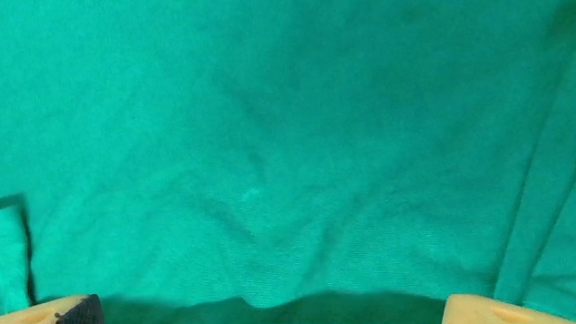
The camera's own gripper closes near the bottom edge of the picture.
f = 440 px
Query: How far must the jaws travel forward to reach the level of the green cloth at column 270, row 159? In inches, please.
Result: 4.0 inches
